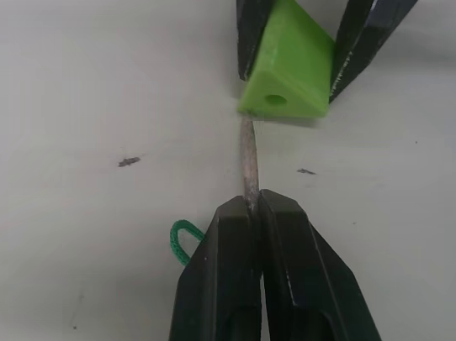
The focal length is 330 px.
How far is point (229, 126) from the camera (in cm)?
11.7
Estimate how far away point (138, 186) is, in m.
0.111
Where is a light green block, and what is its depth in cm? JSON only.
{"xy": [288, 86], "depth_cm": 10.1}
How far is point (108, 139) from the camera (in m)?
0.118
